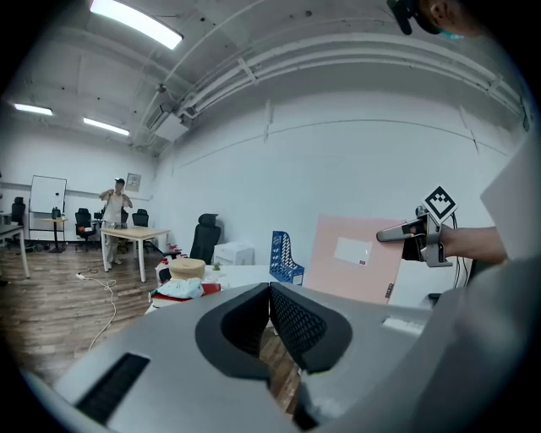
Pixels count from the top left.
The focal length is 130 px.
The camera sees the surface at (356, 152) at a depth of 94 centimetres.
Measured from the camera, the closer of the surface at (171, 147) and the surface at (301, 106) is the surface at (301, 106).
The surface at (254, 204) has a depth from the camera of 141 centimetres.
The distance from the surface at (256, 180) to the surface at (321, 128) is 88 centimetres.
The range from the camera to the surface at (256, 180) is 141 centimetres.
